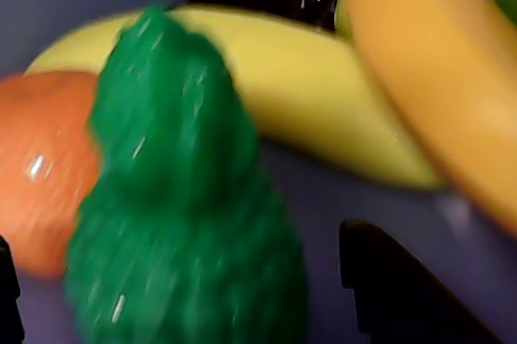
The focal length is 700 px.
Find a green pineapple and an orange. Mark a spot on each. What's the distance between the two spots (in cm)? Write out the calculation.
Green pineapple: pixel (186, 218), depth: about 10.5 cm
Orange: pixel (15, 160), depth: about 15.4 cm
Difference across the image: about 4.6 cm
Depth difference = 15.4 - 10.5 = 4.9 cm
Total distance = sqrt(difference across the image^2 + depth difference^2) = sqrt(4.6^2 + 4.9^2) = 6.7 cm
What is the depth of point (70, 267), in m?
0.115
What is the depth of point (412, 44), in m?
0.159
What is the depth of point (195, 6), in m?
0.303
